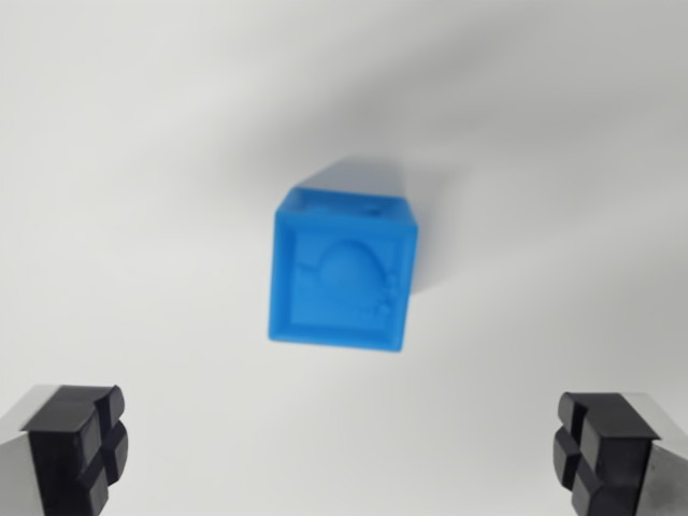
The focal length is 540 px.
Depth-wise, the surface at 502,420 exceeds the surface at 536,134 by 0.04 meters.
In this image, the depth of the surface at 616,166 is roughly 0.25 meters.
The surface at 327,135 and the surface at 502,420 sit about 0.17 meters from each other.
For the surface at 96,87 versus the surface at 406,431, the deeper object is the surface at 406,431.
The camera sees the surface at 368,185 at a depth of 0.25 meters.
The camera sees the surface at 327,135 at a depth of 0.24 meters.
